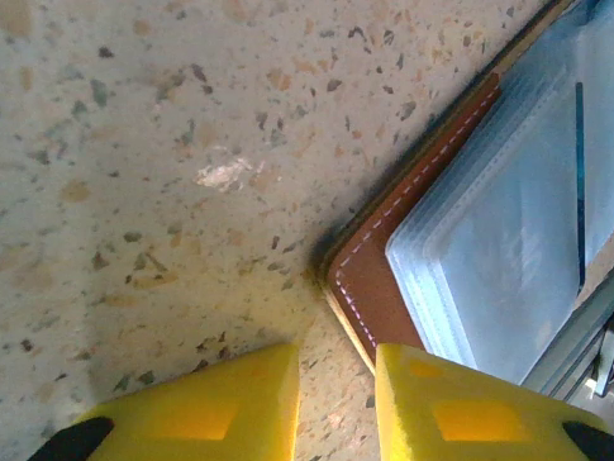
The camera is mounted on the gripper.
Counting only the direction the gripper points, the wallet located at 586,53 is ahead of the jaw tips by 4.6 centimeters.
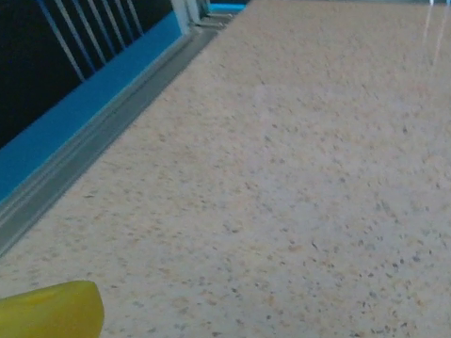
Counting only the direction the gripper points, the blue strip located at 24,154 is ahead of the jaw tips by 24.6 centimeters.
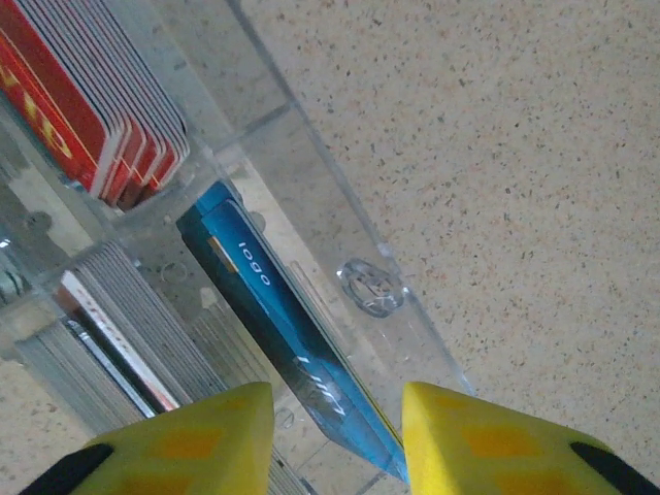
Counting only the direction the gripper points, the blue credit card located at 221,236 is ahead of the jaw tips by 2.0 centimeters.
